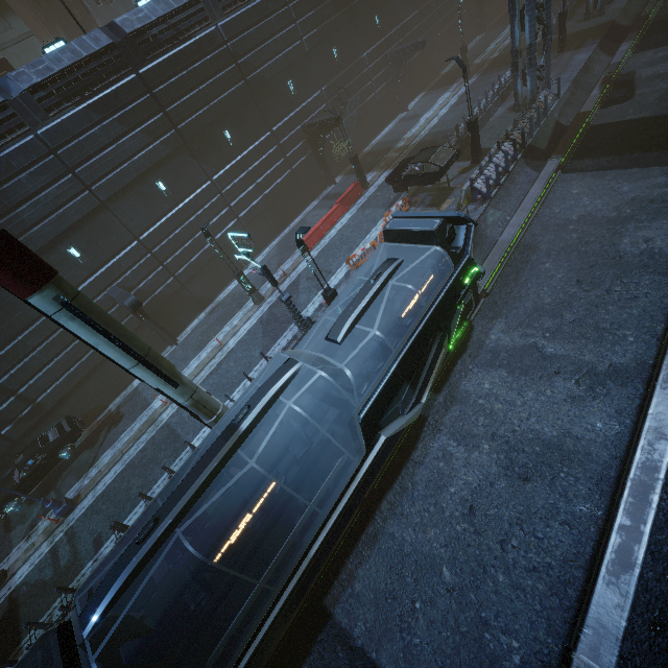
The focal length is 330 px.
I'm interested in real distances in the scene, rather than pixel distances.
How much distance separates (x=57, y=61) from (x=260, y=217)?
12512mm

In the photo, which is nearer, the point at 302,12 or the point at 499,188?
the point at 499,188

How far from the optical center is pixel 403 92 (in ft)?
102

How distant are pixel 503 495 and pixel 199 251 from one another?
2115 centimetres

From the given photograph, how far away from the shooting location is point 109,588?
620 centimetres

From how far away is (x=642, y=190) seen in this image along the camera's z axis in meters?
15.2

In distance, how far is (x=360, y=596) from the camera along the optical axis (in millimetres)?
9797

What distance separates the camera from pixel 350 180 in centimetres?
2725

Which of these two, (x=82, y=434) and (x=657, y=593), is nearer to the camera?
(x=657, y=593)

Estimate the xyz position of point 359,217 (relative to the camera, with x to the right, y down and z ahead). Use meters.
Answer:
(1.72, -7.82, 22.45)

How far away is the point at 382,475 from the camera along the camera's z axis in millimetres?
11805

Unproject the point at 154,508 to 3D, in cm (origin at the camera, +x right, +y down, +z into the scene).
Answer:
(-676, 660, 1262)

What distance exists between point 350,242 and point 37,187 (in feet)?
52.4

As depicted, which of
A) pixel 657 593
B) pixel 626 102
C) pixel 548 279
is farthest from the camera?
pixel 626 102

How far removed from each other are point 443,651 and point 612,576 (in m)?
4.39

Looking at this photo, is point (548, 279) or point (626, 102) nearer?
point (548, 279)

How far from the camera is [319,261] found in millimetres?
20922

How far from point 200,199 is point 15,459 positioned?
57.0ft

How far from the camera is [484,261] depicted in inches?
607

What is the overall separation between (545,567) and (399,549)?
3.83 m

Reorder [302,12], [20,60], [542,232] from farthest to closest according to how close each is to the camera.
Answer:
[20,60], [302,12], [542,232]

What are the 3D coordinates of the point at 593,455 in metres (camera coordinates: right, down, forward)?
(7.47, 3.50, 9.62)

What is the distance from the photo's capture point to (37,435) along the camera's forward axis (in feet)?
60.0
